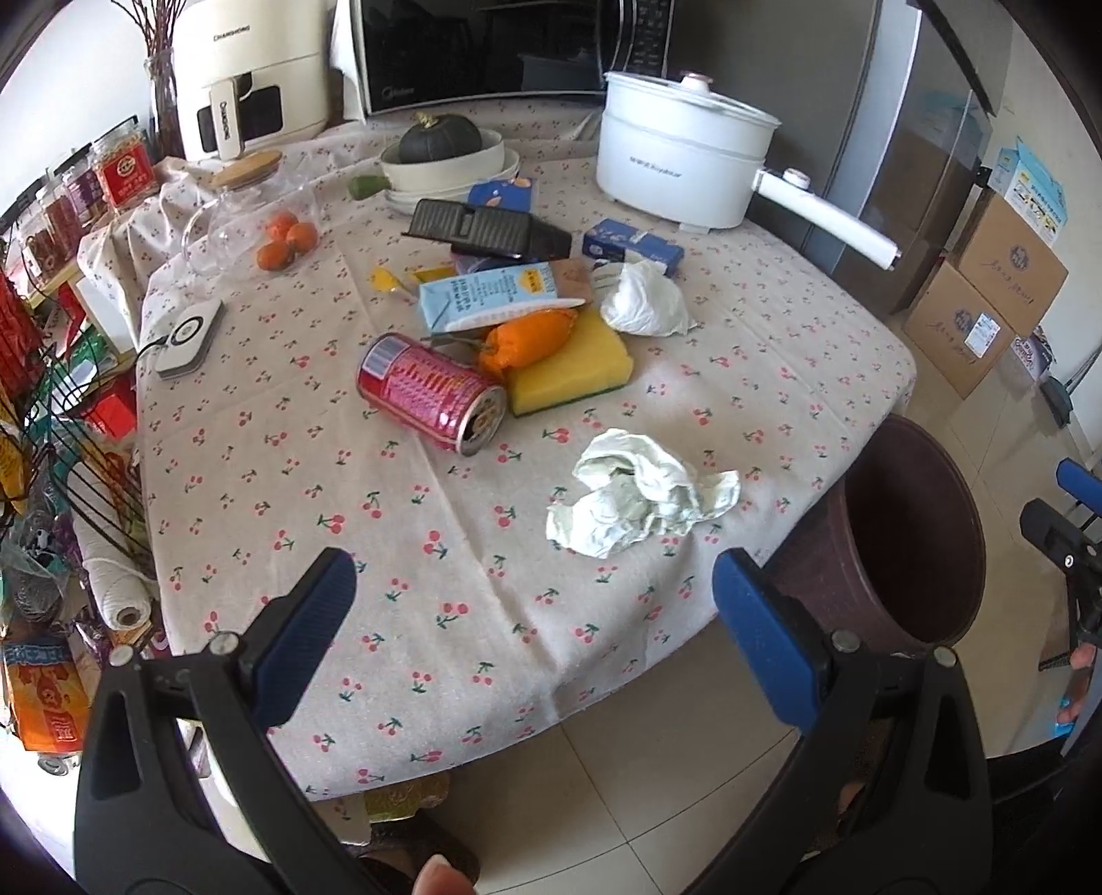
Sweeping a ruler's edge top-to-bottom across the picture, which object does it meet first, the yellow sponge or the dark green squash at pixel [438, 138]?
The dark green squash.

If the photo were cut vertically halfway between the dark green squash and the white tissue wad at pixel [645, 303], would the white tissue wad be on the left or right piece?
Right.

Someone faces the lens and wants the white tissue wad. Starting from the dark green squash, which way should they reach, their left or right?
Left.

